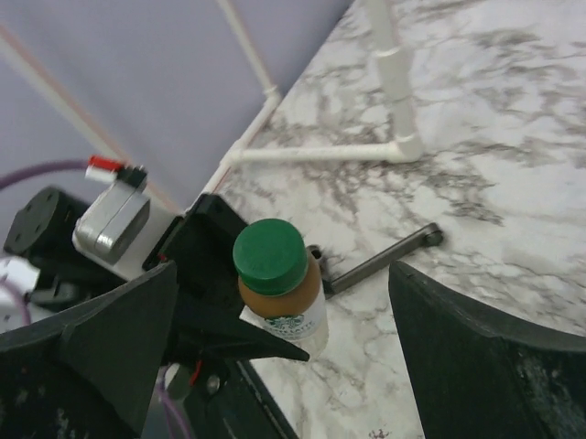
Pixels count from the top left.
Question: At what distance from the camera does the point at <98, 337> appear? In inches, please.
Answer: 3.5

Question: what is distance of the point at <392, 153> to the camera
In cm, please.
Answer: 53.0

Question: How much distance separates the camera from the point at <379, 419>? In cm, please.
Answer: 42.6

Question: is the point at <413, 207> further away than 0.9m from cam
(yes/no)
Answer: No.

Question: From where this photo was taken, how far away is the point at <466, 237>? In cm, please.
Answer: 44.7

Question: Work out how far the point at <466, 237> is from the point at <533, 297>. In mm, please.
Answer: 100

